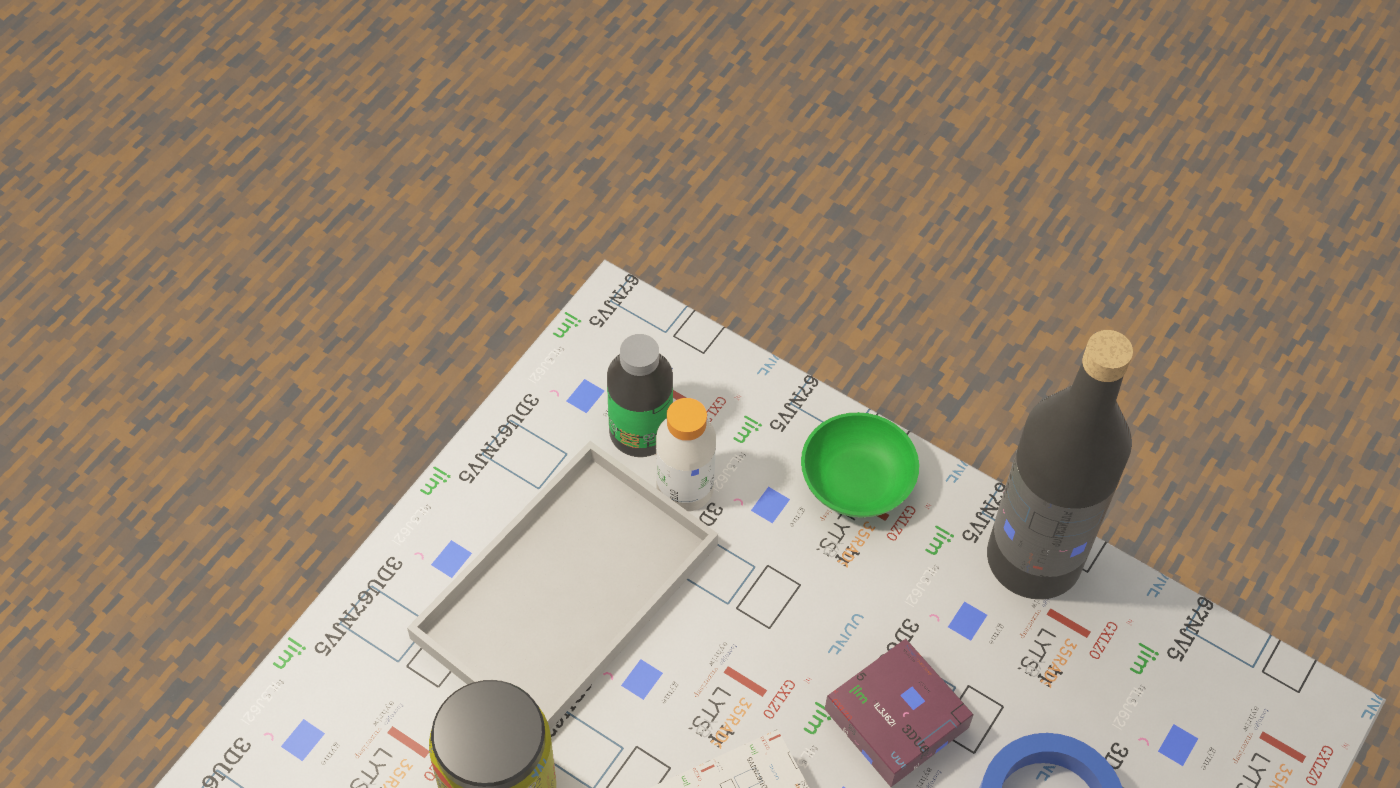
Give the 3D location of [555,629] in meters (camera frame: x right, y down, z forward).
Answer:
(-0.111, 0.180, 1.504)

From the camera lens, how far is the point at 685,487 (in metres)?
1.528

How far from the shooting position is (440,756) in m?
1.334

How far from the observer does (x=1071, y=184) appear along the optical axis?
274.3 centimetres

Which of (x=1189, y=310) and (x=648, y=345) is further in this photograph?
(x=1189, y=310)

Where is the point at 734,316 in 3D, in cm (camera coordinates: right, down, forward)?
(4.6, -10.3, 261.8)

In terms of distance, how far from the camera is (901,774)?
4.715 ft

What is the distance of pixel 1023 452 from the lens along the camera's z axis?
4.578 ft

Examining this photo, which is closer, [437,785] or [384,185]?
[437,785]

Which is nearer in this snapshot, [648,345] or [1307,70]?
[648,345]

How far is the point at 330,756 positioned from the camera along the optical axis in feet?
4.760

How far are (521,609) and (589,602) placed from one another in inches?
2.07

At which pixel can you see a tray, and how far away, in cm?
(565,583), 152.5 cm

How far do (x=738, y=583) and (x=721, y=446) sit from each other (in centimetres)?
12.3

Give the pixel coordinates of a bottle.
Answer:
(638,395)

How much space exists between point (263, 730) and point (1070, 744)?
0.596m

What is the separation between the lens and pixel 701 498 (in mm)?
1552

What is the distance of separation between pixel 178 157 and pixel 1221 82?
58.66 inches

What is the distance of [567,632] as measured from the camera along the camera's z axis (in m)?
1.503
